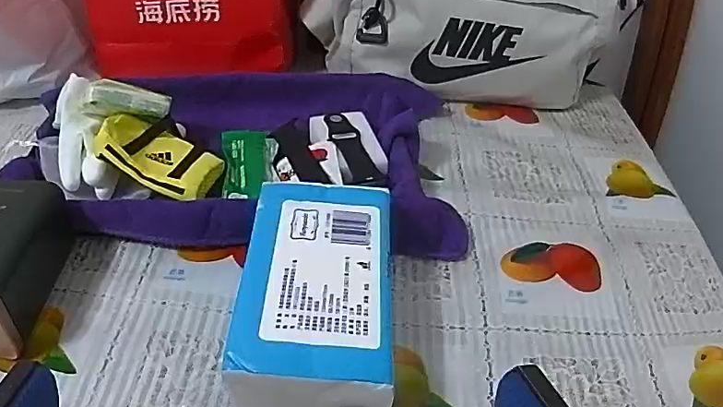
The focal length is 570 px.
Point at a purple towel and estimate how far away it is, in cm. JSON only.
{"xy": [281, 95], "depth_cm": 56.8}
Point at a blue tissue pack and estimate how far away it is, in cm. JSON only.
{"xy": [321, 293], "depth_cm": 31.5}
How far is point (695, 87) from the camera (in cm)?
57.9
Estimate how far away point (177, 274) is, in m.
0.41
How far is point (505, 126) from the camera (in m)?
0.55
